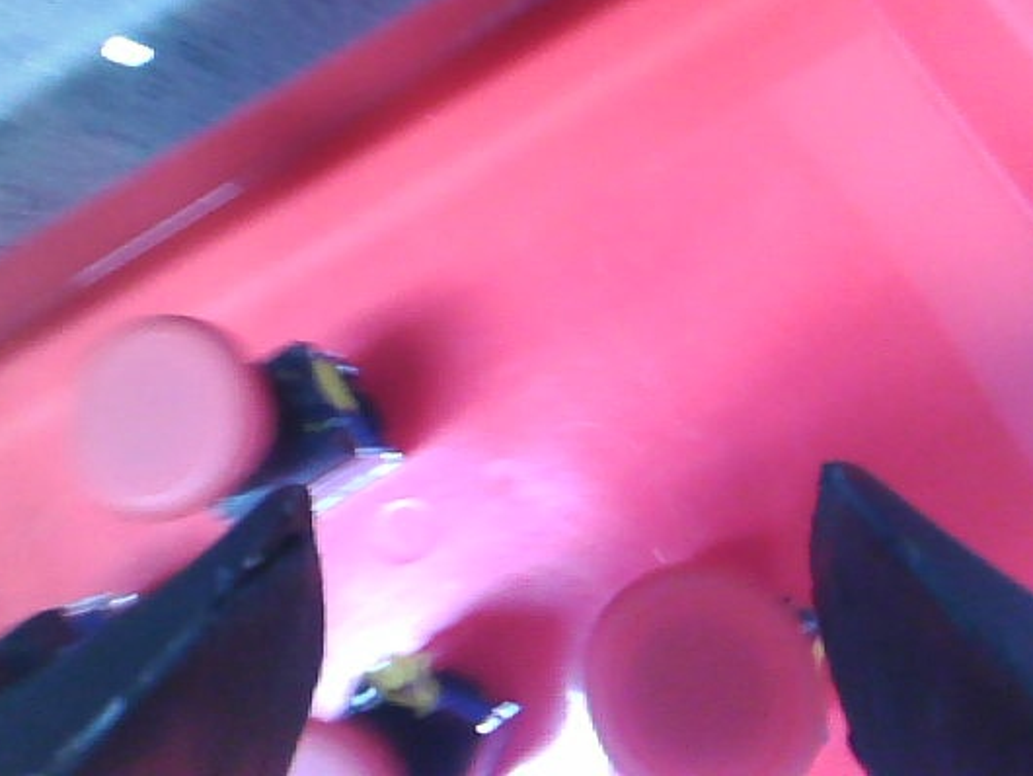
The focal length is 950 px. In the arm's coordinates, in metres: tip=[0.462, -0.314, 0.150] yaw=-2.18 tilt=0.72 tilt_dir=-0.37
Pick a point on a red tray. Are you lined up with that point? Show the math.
Red tray: pixel (720, 194)
Going straight down, the gripper lands at: (627, 562)
Offset right in the image ≈ 0.019 m
Offset up in the image ≈ 0.092 m
Image right, in the arm's axes = (cos(yaw), sin(yaw)) = (cos(-2.18), sin(-2.18)) = (-0.572, -0.820)
Image up, in the arm's axes = (-sin(yaw), cos(yaw)) = (0.820, -0.572)
Move = offset right · image right + offset up · image up = 0.019 · (-0.572, -0.820) + 0.092 · (0.820, -0.572) = (0.065, -0.068) m
Goal = tip + move = (0.462, -0.314) + (0.065, -0.068) = (0.527, -0.382) m
Distance to move = √(0.065² + (-0.068)²) = 0.094 m
Lined up (within 0.02 m)? 0.094 ≥ 0.02, so no
